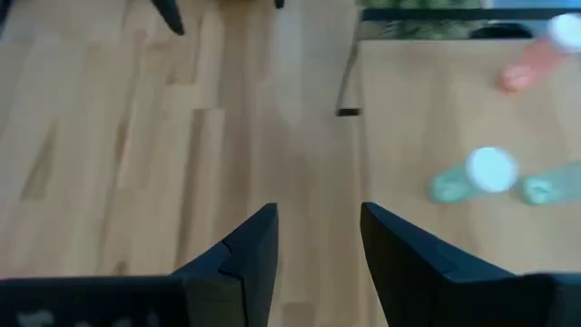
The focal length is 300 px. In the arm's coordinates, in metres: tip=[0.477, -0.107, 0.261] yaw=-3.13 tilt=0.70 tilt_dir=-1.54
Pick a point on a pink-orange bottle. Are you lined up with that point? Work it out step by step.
Pink-orange bottle: pixel (557, 45)
Going straight down, the gripper lands at: (307, 252)
Offset right in the picture: about 0.168 m
Offset up in the picture: about 0.126 m
Picture right, in the arm's axes = (cos(yaw), sin(yaw)) = (cos(-3.13), sin(-3.13)) = (-1.000, -0.012)
Picture up, in the arm's axes = (-sin(yaw), cos(yaw)) = (0.012, -1.000)
Move = offset right * picture right + offset up * picture up = 0.168 * (-1.000, -0.012) + 0.126 * (0.012, -1.000) = (-0.166, -0.128) m
Target = tip + move = (0.477, -0.107) + (-0.166, -0.128) = (0.311, -0.235) m
Length of the move = sqrt((-0.166)^2 + (-0.128)^2) = 0.210 m
Lined up (within 0.02 m)? 0.210 >= 0.02, so no
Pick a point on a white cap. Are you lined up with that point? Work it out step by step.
White cap: pixel (491, 164)
Going straight down, the gripper lands at: (307, 252)
Offset right in the picture: about 0.101 m
Offset up in the picture: about 0.038 m
Picture right, in the arm's axes = (cos(yaw), sin(yaw)) = (cos(-3.13), sin(-3.13)) = (-1.000, -0.012)
Picture up, in the arm's axes = (-sin(yaw), cos(yaw)) = (0.012, -1.000)
Move = offset right * picture right + offset up * picture up = 0.101 * (-1.000, -0.012) + 0.038 * (0.012, -1.000) = (-0.101, -0.039) m
Target = tip + move = (0.477, -0.107) + (-0.101, -0.039) = (0.376, -0.146) m
Length of the move = sqrt((-0.101)^2 + (-0.039)^2) = 0.108 m
Lined up (within 0.02 m)? 0.108 >= 0.02, so no
